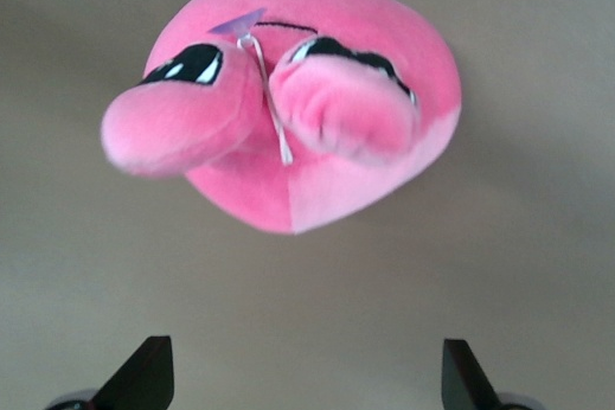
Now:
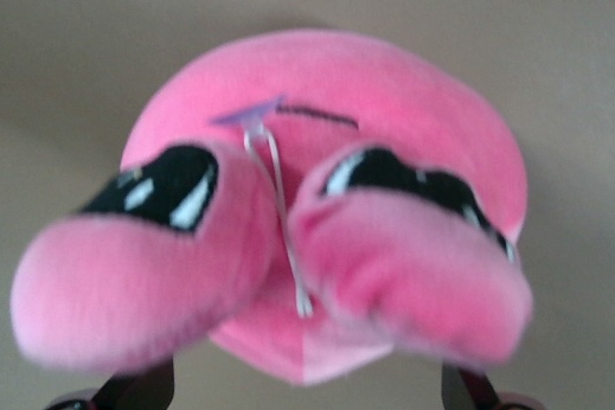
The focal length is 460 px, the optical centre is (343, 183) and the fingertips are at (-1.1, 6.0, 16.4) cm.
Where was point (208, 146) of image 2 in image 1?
[213, 43]
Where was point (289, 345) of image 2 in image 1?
[279, 189]
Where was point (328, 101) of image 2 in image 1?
[296, 16]
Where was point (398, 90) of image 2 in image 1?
[348, 8]
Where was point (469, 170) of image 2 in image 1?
[403, 64]
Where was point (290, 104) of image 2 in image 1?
[268, 20]
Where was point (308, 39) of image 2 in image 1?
out of view
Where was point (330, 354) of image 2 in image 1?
[310, 198]
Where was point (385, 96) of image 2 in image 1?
[338, 12]
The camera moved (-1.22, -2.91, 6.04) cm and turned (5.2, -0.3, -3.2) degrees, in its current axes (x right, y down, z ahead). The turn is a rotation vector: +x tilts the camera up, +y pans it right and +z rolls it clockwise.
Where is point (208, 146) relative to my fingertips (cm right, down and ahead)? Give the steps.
Match in image 1: (213, 43)
Lens distortion: small
Without the rotation = (213, 43) rotated by (-5.2, 0.3, 3.2) degrees = (225, 81)
Disparity in y = 81 − 146 = -65 px
Pixels from centre = 81 − 183 = -102 px
Depth = (focal length × move down − pixels from centre × move ahead) / disparity = (460 × (-2.91) − (-102) × 6.04) / (-65) = (-1338.6 − (-616.08)) / (-65) = -722.52 / (-65) = 11.1 cm
Right of the camera = (x − centre x) × depth / focal length = (208 − 343) × 11.1 / 460 = -3.3 cm
Down from the camera = (y − centre y) × depth / focal length = (146 − 183) × 11.1 / 460 = -0.9 cm
From the fingertips = (right, down, depth) − fingertips = (-3.3, -0.9, 11.1) − (-1.1, 6.0, 16.4) = (-2.2, -6.9, -5.3) cm
Would closing now pinch that exact spot? no
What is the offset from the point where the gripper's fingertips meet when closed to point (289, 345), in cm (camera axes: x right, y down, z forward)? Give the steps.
Match in image 1: (279, 189)
Lens distortion: small
Without the rotation = (279, 189) rotated by (-5.2, 0.3, 3.2) degrees = (280, 227)
Disparity in y = 227 − 345 = -118 px
Pixels from centre = 227 − 183 = 44 px
Depth = (focal length × move down − pixels from centre × move ahead) / disparity = (460 × (-2.91) − 44 × 6.04) / (-118) = (-1338.6 − 265.76) / (-118) = -1604.36 / (-118) = 13.6 cm
Right of the camera = (x − centre x) × depth / focal length = (289 − 343) × 13.6 / 460 = -1.6 cm
Down from the camera = (y − centre y) × depth / focal length = (345 − 183) × 13.6 / 460 = 4.8 cm
From the fingertips = (right, down, depth) − fingertips = (-1.6, 4.8, 13.6) − (-1.1, 6.0, 16.4) = (-0.5, -1.2, -2.8) cm
Would closing now pinch that exact spot? maybe
